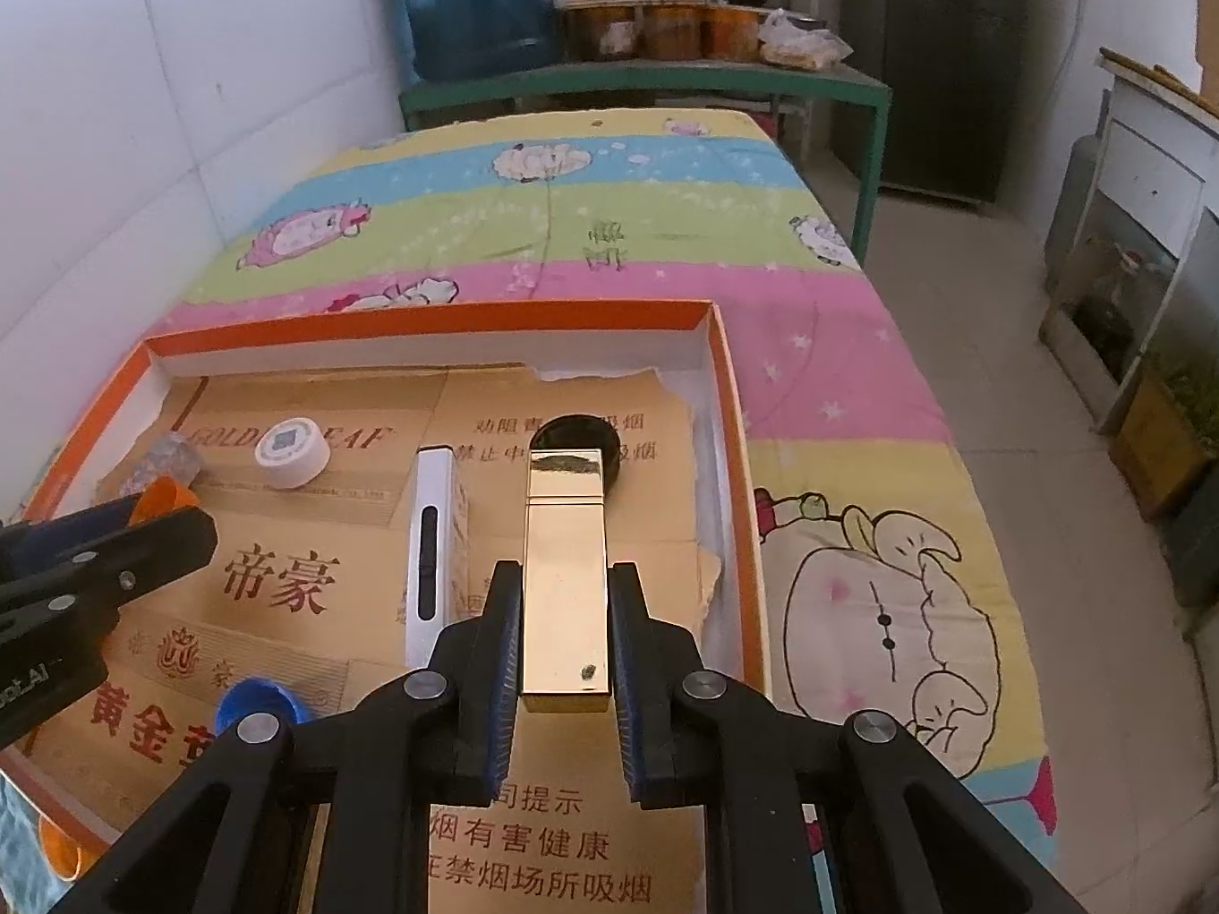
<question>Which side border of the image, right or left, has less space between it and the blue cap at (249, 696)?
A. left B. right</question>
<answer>A.</answer>
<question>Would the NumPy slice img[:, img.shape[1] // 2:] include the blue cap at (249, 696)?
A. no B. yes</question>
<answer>A.</answer>
